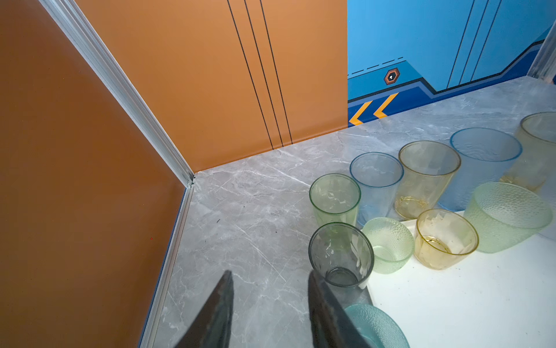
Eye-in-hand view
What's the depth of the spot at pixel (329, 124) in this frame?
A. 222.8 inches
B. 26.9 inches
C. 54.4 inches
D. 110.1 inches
B

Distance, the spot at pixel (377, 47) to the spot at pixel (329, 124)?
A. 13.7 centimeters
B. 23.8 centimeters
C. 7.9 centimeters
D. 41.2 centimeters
B

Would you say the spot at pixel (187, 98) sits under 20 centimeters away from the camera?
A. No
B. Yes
A

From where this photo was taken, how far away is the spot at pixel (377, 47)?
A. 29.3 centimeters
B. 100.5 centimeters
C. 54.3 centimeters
C

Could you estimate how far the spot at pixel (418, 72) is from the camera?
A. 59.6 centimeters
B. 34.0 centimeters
A

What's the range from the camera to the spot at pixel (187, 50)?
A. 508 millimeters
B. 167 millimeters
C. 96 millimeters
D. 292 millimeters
A

